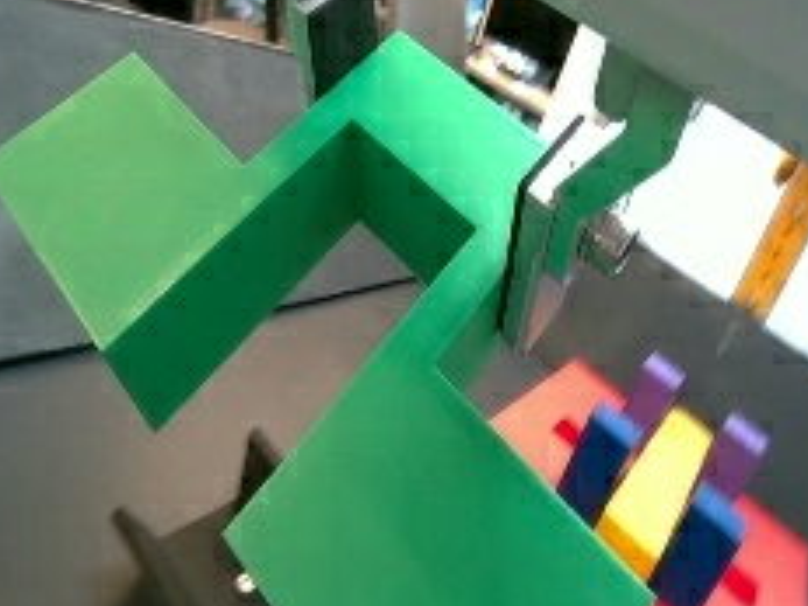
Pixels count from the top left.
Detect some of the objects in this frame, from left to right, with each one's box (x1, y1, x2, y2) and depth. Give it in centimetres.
- blue block: [556, 403, 640, 525]; 35.9 cm
- yellow block: [598, 410, 710, 581]; 35.6 cm
- purple block: [623, 354, 686, 441]; 45.4 cm
- purple block: [700, 413, 770, 501]; 42.3 cm

